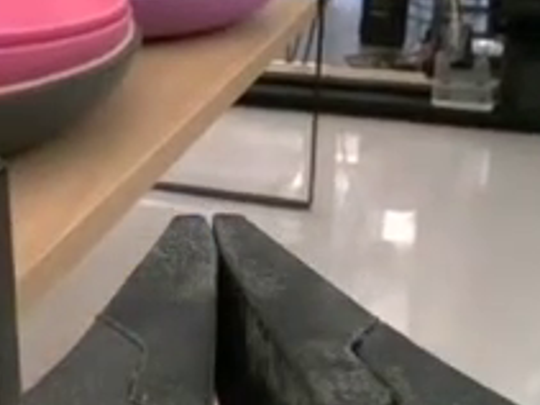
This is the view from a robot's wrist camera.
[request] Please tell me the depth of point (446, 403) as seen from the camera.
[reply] About 0.064 m
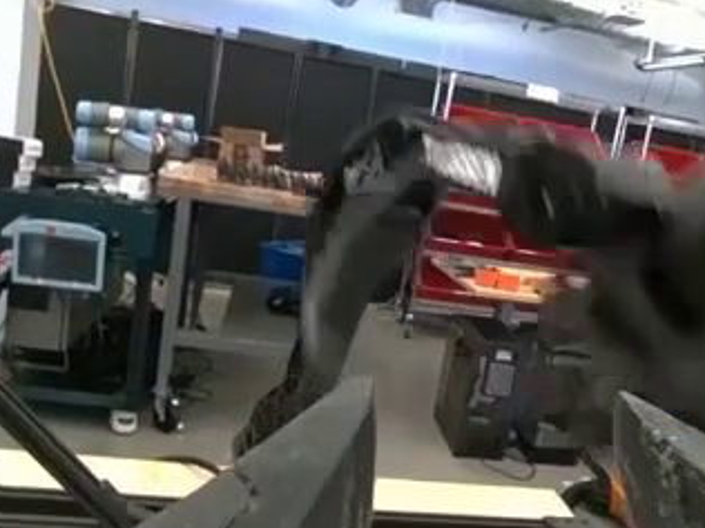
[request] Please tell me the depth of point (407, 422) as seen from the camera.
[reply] About 3.069 m
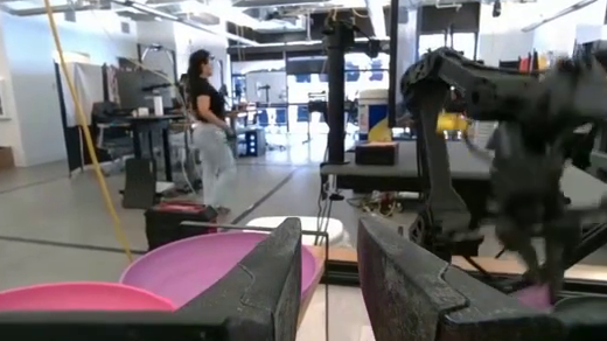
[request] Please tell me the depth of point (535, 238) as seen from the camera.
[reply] About 0.394 m
